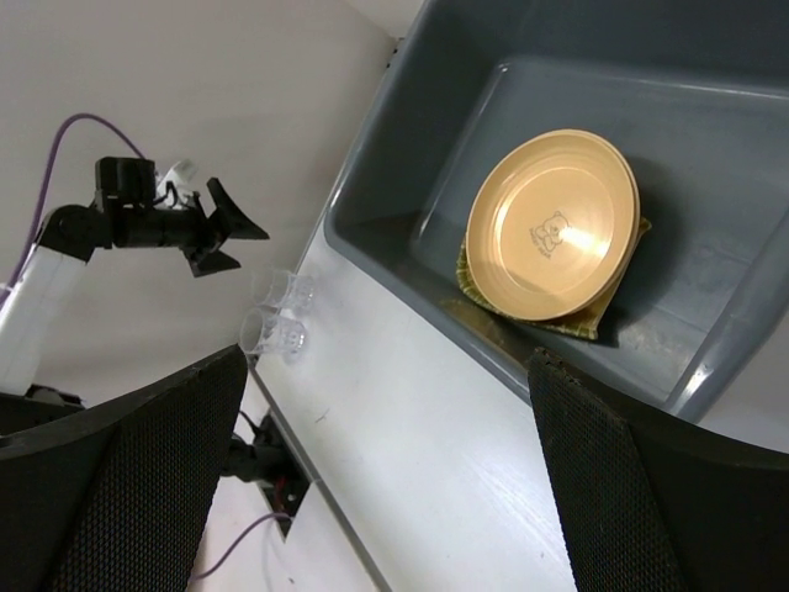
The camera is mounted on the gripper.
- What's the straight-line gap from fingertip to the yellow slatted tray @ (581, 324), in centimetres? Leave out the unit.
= 38.4
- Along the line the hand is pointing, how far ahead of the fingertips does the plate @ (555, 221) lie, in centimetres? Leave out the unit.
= 31.0
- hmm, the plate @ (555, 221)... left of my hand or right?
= right
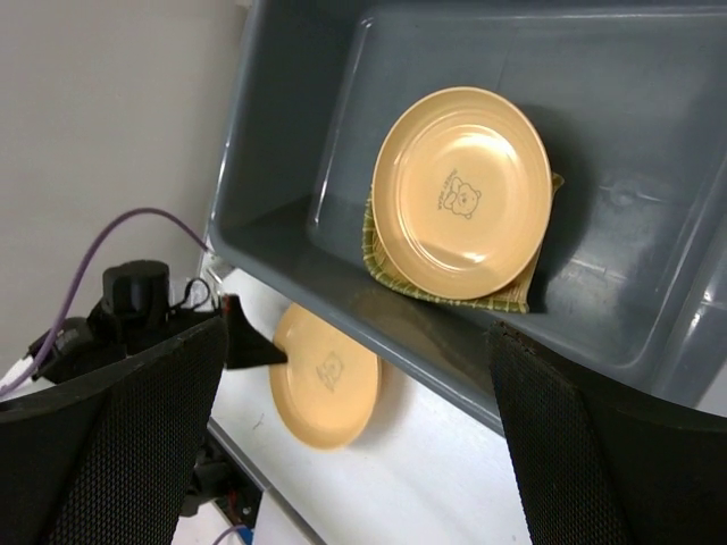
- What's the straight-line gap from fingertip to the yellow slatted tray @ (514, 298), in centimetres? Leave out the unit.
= 29.4
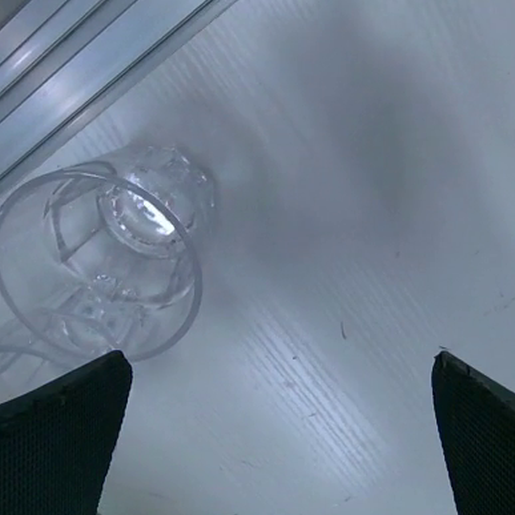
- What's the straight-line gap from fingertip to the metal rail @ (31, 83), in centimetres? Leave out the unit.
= 22.1
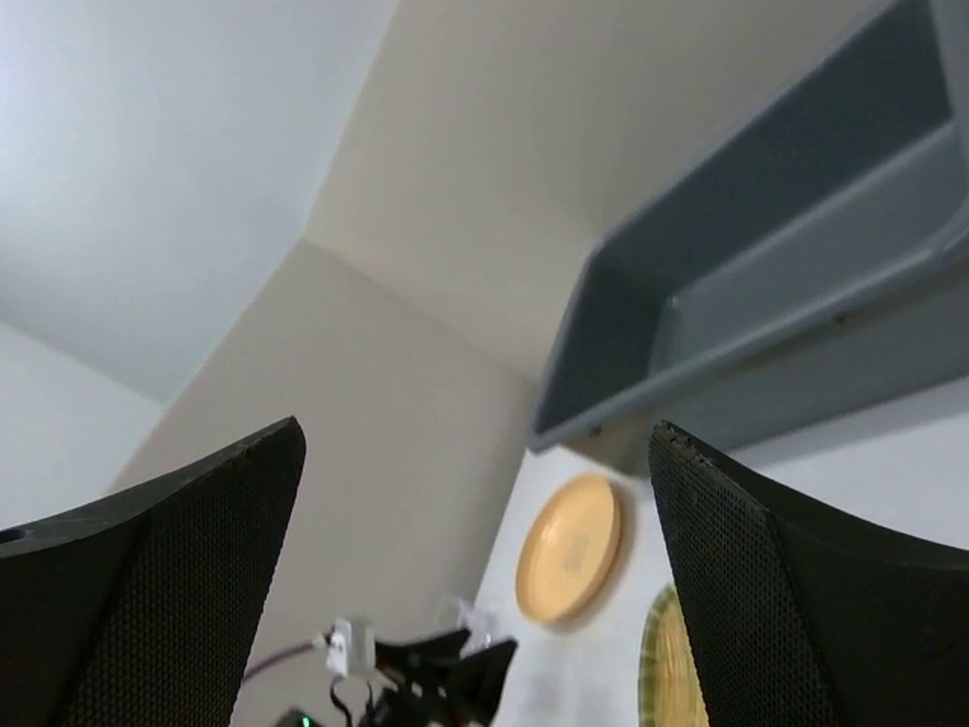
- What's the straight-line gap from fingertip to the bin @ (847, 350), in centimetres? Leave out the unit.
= 39.1
